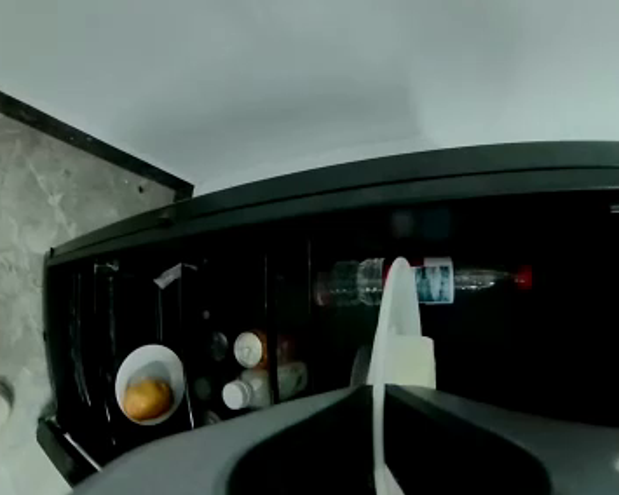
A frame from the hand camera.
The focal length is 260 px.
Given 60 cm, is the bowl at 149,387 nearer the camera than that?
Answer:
Yes
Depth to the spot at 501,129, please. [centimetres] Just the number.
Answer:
44.1
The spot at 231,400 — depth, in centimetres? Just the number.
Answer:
34.7
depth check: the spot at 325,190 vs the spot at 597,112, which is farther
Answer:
spot at 597,112
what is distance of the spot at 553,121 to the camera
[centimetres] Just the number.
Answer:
37.2
